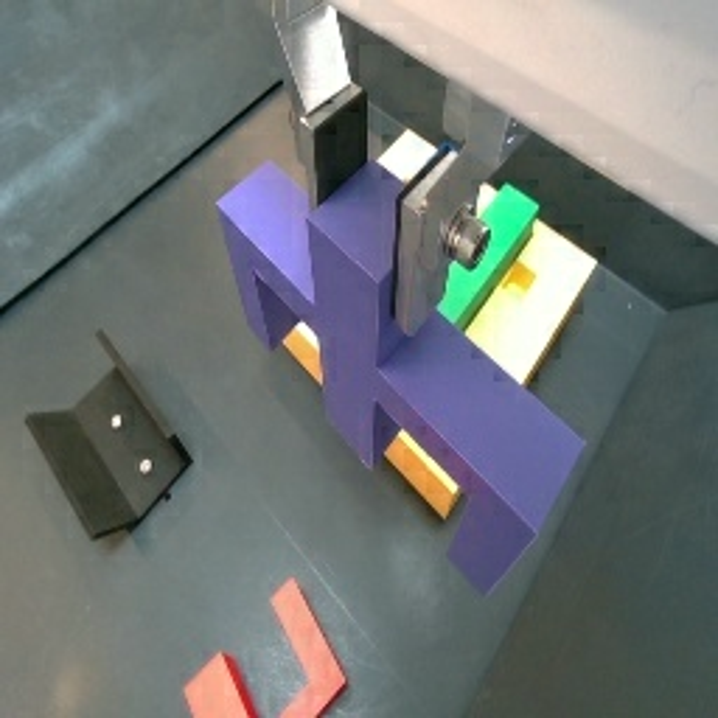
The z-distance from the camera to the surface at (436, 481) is 33.9 centimetres.
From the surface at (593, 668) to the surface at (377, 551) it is 16.3 centimetres.
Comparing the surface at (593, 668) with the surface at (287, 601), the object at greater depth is the surface at (287, 601).
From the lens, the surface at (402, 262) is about 12.6 centimetres away.
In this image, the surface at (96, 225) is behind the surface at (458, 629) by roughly 17.9 centimetres.
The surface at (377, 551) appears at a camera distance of 36.8 centimetres.
